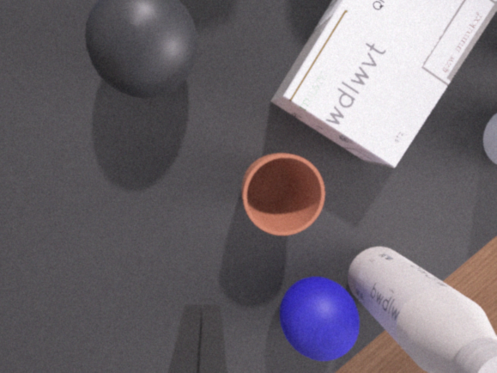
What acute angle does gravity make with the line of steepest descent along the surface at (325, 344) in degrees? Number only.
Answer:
80
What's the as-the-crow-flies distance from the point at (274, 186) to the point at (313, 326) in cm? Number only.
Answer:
9.9
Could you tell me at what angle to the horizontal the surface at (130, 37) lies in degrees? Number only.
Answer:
9
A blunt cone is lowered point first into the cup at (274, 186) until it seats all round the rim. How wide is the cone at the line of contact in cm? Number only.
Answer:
4.7
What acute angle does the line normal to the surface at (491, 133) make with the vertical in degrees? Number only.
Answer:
90
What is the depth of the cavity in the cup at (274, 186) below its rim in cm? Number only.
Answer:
5.1
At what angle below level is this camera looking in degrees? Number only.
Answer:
77
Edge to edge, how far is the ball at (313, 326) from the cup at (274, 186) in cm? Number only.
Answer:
5.2
